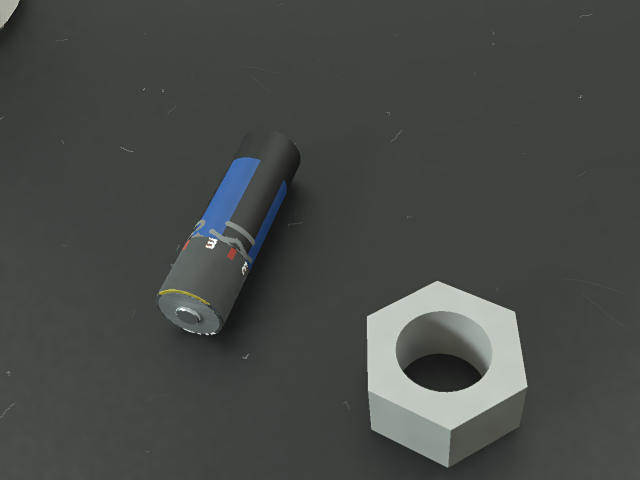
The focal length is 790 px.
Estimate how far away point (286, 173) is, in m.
0.256
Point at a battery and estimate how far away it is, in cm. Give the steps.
Position in the image: (229, 234)
Edges: (201, 215), (261, 245)
Span in pixels = sqrt((261 - 201)**2 + (245 - 215)**2) = 67 px
Real span ~ 2.0 cm
Depth = focal length * real span / span in pixels = 790 * 2.0 / 67 = 23.6 cm
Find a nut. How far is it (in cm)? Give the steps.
Position in the image: (460, 336)
Edges: (444, 284), (449, 466)
Span in pixels = sqrt((449 - 444)**2 + (466 - 284)**2) = 182 px
Real span ~ 4.7 cm
Depth = focal length * real span / span in pixels = 790 * 4.7 / 182 = 20.4 cm
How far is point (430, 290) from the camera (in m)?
0.211
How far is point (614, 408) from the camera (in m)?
0.206
